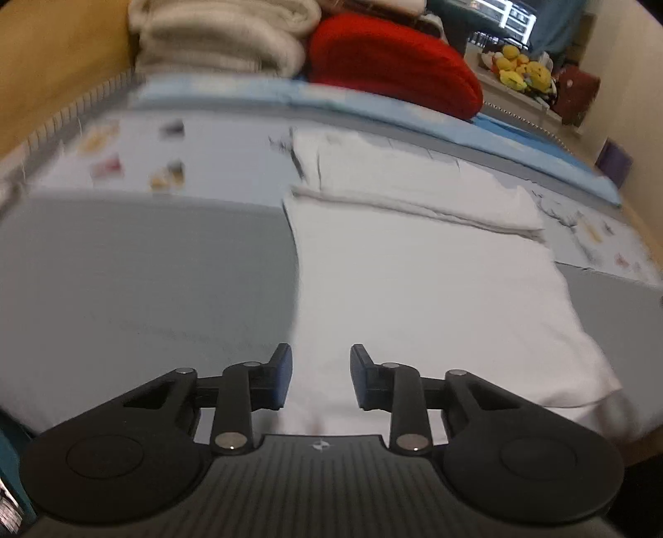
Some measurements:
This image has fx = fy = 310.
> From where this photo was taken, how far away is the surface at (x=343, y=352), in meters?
I'd estimate 0.286 m.
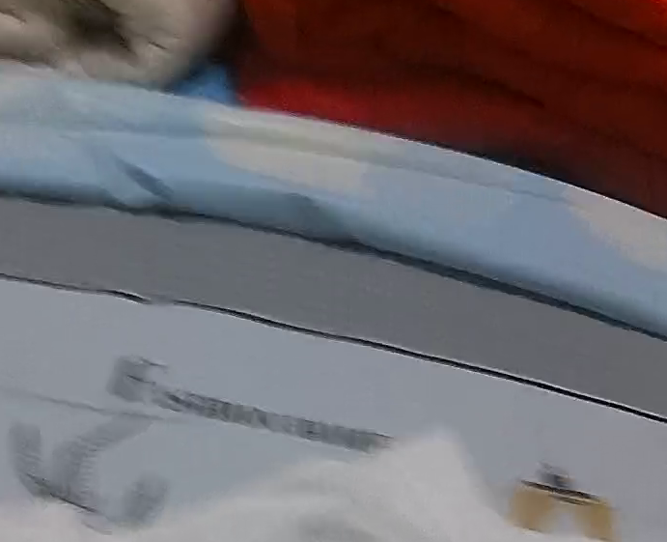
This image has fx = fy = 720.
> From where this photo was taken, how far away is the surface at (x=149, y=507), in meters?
I'd estimate 0.255 m.
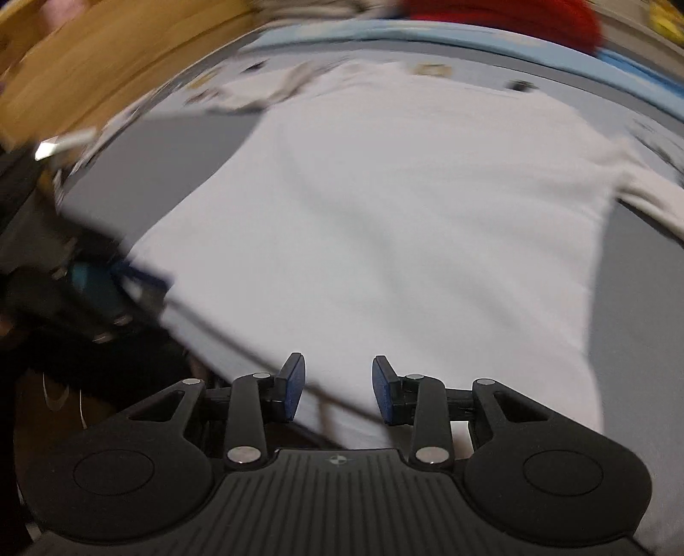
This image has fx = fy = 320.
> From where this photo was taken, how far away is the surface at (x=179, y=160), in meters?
I'd estimate 0.481 m.
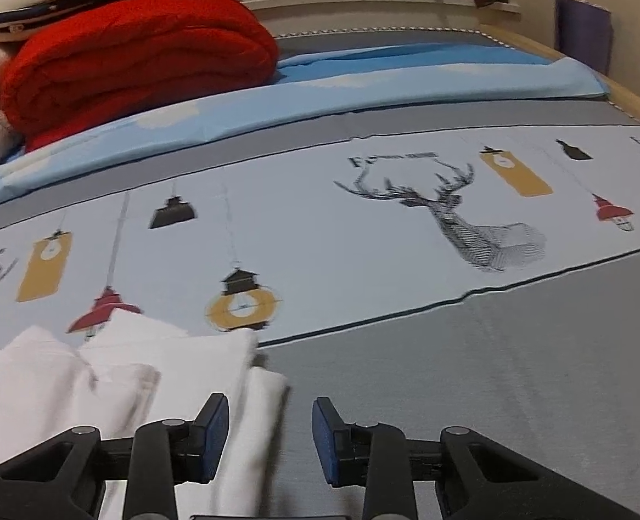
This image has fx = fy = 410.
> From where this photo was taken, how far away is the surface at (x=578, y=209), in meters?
I'd estimate 0.443 m.
